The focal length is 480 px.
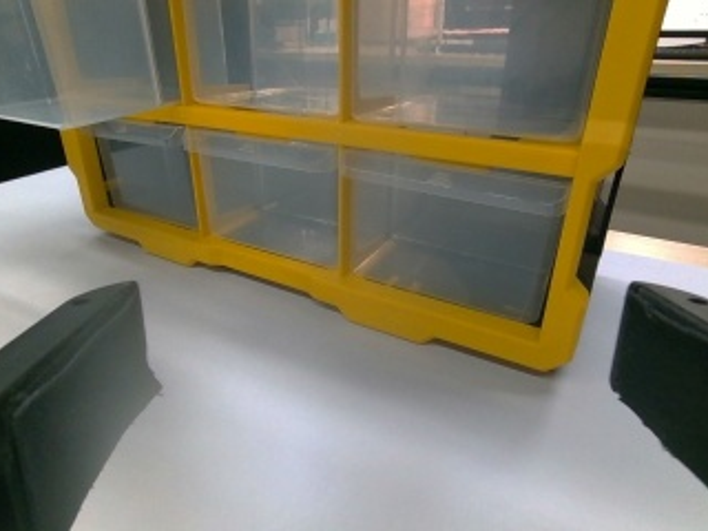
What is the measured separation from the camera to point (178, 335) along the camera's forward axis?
0.286 meters

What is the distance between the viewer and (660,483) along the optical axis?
7.80 inches

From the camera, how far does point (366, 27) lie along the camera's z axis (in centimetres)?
23.2

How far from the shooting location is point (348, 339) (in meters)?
0.283

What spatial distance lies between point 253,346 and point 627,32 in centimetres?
22.8

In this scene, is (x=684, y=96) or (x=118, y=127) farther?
(x=684, y=96)

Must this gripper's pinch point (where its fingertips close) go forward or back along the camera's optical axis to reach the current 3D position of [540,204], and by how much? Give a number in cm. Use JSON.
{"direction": "forward", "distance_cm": 10.2}

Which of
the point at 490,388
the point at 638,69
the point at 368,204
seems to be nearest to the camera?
the point at 638,69

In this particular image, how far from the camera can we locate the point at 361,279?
0.975 ft

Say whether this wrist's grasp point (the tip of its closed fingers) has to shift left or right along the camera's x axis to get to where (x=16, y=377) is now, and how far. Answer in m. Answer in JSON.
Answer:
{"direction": "left", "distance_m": 0.046}

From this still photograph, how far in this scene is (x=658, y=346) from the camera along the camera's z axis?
0.088m

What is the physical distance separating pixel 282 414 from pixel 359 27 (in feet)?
0.626

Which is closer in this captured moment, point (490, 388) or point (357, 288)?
point (490, 388)

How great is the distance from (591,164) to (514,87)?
47 mm

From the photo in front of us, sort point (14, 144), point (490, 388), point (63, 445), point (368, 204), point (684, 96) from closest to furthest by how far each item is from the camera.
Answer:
point (63, 445) → point (490, 388) → point (368, 204) → point (14, 144) → point (684, 96)

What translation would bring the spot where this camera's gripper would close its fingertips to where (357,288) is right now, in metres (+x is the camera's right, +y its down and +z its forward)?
(-0.003, 0.008, 0.177)

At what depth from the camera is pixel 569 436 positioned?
22.0 cm

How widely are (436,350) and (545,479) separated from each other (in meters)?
0.091

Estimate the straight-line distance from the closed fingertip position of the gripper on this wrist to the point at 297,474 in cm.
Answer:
12.2

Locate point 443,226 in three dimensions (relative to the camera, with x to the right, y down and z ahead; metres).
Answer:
(0.048, -0.021, 0.262)

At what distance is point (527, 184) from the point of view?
0.217m

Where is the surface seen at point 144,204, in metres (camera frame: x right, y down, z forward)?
(-0.170, -0.050, 0.385)

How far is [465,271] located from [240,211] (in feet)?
0.526

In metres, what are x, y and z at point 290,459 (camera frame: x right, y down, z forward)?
(-0.027, 0.084, 0.207)

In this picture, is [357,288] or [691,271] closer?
[357,288]

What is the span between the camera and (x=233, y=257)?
335 millimetres
